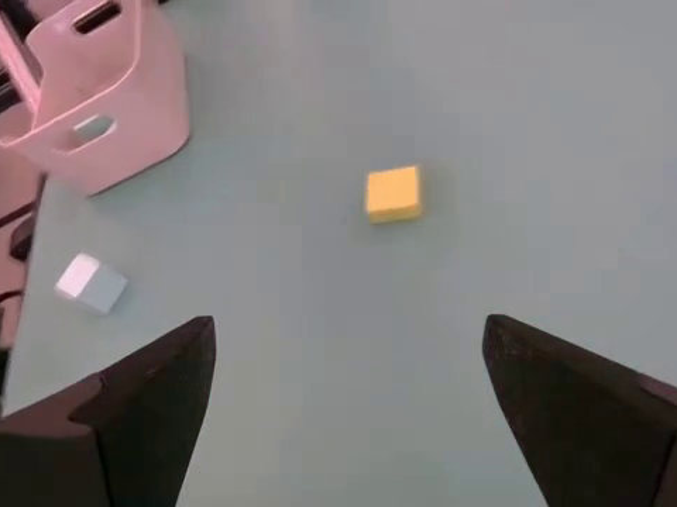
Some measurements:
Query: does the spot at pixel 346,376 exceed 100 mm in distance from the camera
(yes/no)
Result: Yes.
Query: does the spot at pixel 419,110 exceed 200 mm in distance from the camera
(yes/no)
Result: Yes.
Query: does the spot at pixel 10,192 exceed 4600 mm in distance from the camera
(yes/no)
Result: No.
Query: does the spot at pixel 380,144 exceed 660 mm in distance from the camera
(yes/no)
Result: No.
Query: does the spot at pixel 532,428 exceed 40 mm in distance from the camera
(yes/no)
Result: Yes.
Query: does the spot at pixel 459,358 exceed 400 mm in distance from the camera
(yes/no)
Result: No.
